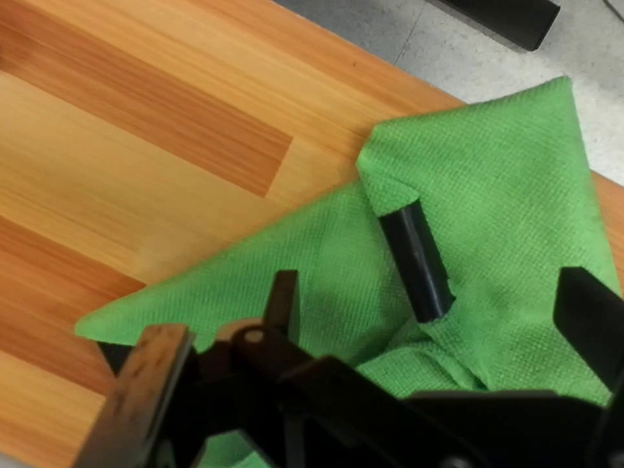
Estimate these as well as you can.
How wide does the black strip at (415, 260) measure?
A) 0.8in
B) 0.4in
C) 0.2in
A
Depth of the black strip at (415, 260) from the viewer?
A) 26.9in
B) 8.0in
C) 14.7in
B
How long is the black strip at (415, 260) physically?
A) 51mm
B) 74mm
A
